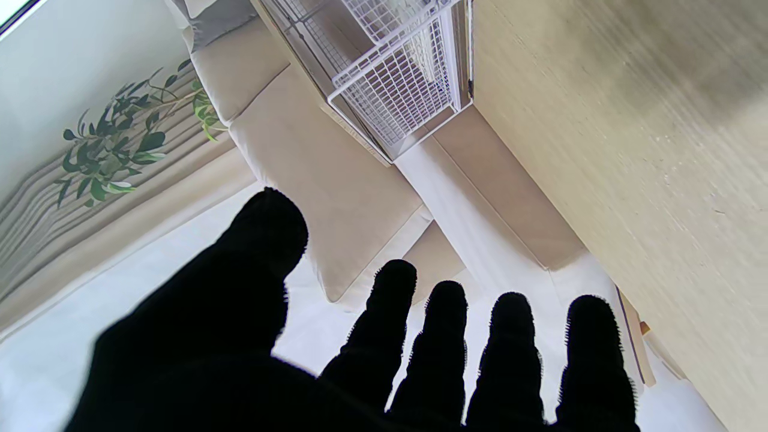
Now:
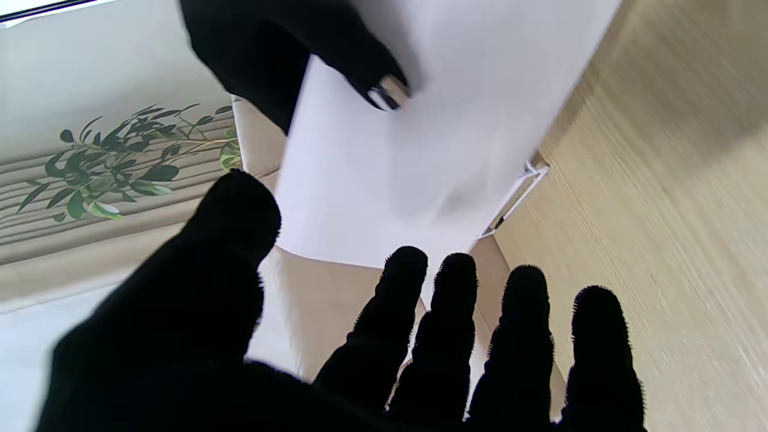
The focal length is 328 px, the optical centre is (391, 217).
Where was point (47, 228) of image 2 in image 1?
[84, 214]
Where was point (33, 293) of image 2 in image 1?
[95, 268]
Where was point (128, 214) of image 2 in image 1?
[138, 185]
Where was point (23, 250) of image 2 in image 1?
[74, 237]
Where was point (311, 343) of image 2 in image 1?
[314, 251]
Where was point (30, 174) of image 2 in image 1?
[55, 176]
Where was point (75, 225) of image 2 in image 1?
[103, 206]
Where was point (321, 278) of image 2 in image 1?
[306, 192]
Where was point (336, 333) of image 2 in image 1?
[333, 237]
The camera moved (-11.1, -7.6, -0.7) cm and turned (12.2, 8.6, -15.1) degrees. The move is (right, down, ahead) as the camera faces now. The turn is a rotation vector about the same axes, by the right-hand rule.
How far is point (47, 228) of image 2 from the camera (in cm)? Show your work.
Match in image 1: (84, 214)
Lens distortion: too large to triangulate
Depth by eye ≈ 61.6 cm
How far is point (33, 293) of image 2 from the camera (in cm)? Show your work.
Match in image 1: (95, 268)
Lens distortion: too large to triangulate
Depth by eye ≈ 57.6 cm
